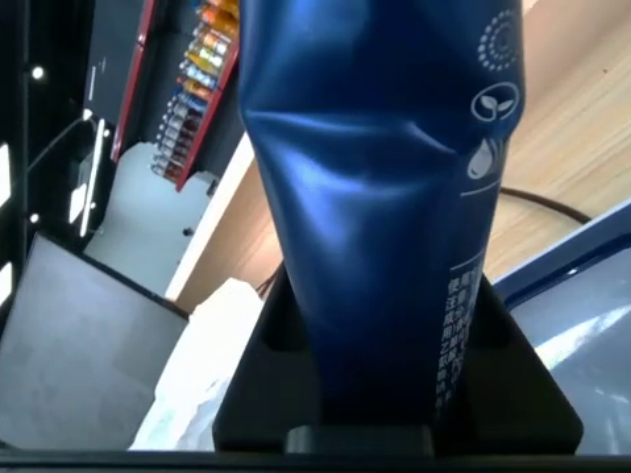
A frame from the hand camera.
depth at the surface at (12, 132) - 139.1 in.
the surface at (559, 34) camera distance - 12.3 in.
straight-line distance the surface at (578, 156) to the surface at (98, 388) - 30.1 in.
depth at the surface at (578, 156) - 9.6 in.
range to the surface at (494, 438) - 2.5 in.
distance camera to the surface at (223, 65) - 73.9 in.
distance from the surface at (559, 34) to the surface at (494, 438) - 13.6 in.
